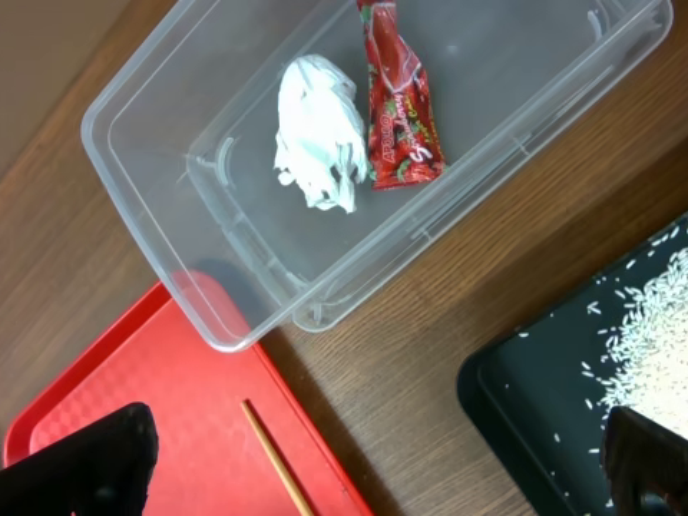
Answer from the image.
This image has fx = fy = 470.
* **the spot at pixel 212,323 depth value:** 264 mm.
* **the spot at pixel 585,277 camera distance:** 286 mm.
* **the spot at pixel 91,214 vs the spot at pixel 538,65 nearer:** The spot at pixel 538,65.
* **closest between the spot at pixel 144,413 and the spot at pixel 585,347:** The spot at pixel 144,413.
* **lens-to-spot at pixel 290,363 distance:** 363 mm.
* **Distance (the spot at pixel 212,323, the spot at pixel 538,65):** 259 mm.
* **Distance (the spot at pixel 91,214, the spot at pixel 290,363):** 237 mm.
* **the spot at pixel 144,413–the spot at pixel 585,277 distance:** 273 mm.
